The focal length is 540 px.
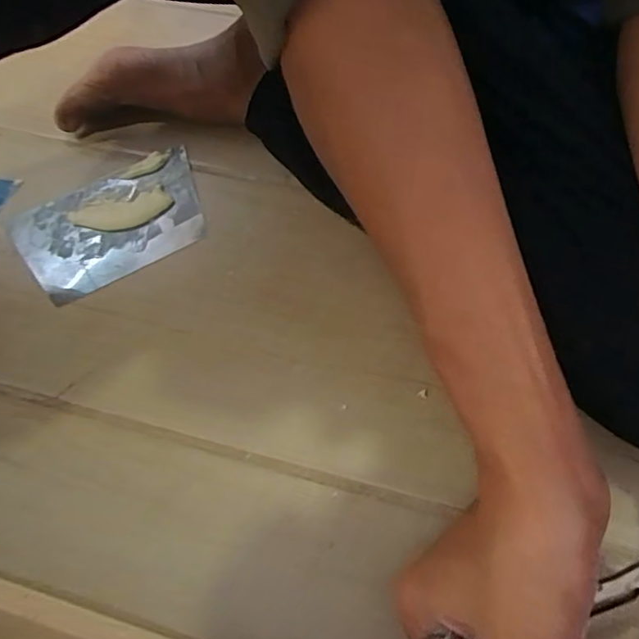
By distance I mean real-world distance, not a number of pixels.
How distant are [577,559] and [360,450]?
0.484ft

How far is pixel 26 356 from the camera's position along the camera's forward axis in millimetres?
381

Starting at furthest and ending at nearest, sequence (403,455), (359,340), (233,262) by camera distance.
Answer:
1. (233,262)
2. (359,340)
3. (403,455)

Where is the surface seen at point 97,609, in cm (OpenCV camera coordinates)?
(-10.9, 14.3, 30.5)

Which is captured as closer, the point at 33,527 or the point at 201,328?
the point at 33,527

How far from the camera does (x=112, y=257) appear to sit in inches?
16.01

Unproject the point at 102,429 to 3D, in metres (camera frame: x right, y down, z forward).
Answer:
(-0.129, 0.065, 0.356)

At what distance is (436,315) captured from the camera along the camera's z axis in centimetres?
22.3

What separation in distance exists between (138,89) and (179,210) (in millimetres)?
100

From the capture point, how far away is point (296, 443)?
1.103ft

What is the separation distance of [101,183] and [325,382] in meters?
0.248

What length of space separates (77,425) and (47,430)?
1.8 cm

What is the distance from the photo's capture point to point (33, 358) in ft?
1.243

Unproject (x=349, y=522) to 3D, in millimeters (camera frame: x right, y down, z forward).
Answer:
(18, 111, 313)

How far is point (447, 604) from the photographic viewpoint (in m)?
0.224

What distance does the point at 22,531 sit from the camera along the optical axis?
0.333 meters

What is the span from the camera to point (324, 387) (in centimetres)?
34.9

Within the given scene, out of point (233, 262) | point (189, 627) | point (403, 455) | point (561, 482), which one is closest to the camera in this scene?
point (561, 482)

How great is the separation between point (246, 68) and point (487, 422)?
32.6 centimetres

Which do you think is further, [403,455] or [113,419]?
[113,419]

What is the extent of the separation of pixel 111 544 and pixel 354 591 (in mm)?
134

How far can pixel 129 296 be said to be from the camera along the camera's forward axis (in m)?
0.395

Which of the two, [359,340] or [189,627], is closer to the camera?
[189,627]
